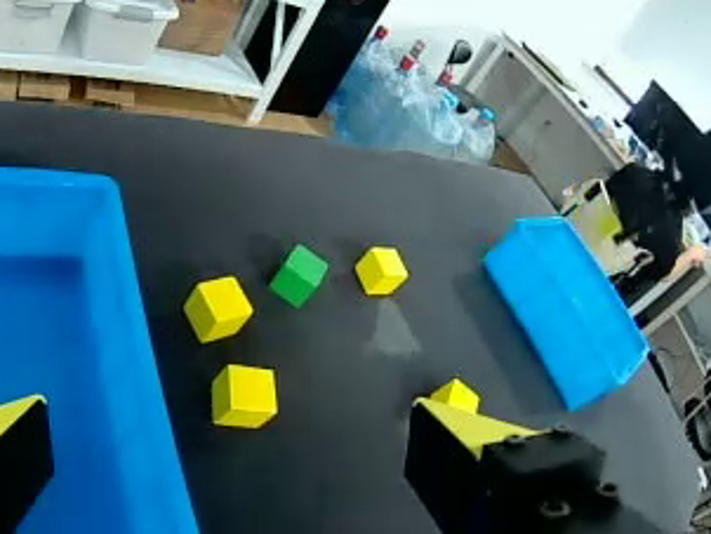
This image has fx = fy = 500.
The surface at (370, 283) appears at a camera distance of 0.440 metres.
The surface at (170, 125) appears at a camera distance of 0.429 metres.
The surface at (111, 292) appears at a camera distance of 0.244 metres.
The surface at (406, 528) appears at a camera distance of 0.320 metres.
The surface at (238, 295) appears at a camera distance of 0.323 metres.
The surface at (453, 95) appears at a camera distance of 2.138 metres.
